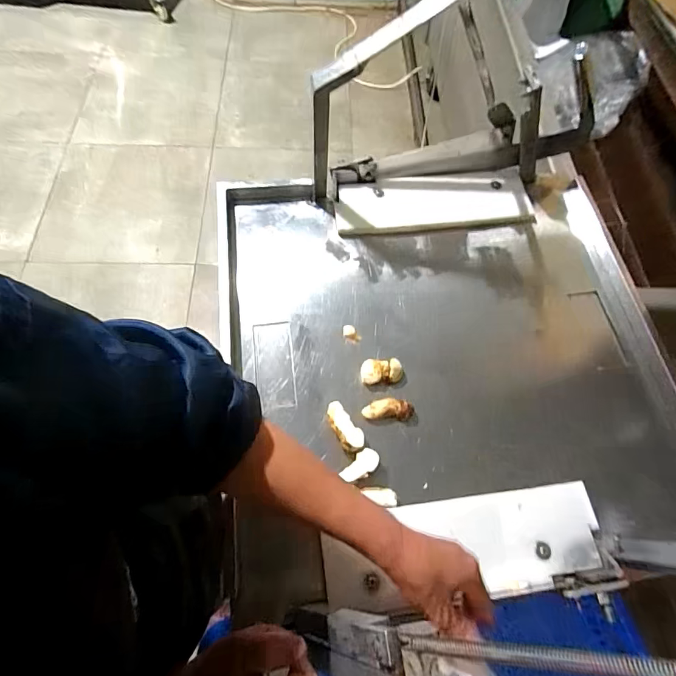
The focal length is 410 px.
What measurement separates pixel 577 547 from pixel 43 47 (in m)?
2.722

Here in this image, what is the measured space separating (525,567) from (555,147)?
2.026 feet

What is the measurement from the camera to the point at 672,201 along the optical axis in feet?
4.300

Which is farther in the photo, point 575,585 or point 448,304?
point 448,304

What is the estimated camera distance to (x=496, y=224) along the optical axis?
0.653 meters

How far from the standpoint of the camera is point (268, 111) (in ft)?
6.184

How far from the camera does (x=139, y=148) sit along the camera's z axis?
67.10 inches

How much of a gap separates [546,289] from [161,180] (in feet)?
5.097

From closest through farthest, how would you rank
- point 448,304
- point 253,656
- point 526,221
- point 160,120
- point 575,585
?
1. point 253,656
2. point 575,585
3. point 448,304
4. point 526,221
5. point 160,120

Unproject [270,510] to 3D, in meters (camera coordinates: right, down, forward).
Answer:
(-0.093, 0.237, 0.557)

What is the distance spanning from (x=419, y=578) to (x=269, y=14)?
2.586m

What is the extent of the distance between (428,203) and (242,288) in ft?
1.074

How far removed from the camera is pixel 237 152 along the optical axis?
174.3 cm

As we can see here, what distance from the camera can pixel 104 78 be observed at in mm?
1894

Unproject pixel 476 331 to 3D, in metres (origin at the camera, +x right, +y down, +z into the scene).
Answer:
(0.200, -0.010, 0.588)

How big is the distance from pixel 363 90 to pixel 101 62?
1247mm

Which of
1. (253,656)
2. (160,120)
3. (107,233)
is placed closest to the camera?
(253,656)

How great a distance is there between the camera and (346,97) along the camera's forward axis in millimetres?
1920

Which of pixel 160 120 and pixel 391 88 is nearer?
pixel 160 120

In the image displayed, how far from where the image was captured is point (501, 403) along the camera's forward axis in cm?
56.9

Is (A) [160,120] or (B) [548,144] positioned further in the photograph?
(A) [160,120]

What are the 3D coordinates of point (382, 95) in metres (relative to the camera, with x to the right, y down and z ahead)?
(0.213, -1.154, 1.938)

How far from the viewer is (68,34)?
1.971 m
